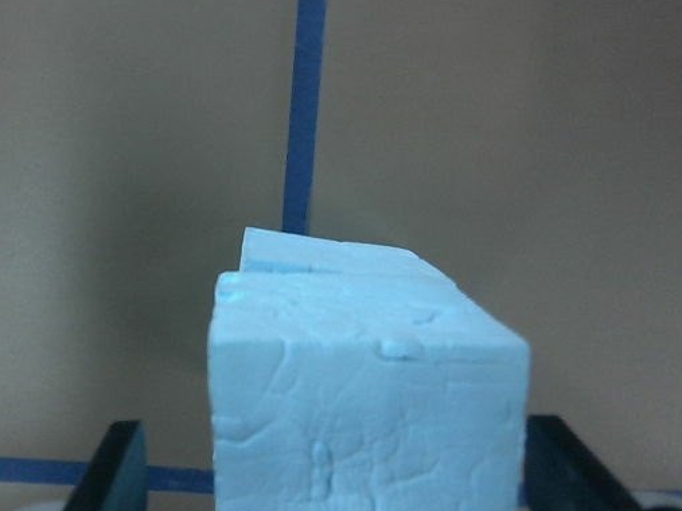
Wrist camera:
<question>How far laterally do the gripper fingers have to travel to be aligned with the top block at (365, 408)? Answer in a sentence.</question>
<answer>My estimate is 0.4 centimetres to the right.</answer>
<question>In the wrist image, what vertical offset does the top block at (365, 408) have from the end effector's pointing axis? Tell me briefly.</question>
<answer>2.4 centimetres up in the tool frame.</answer>
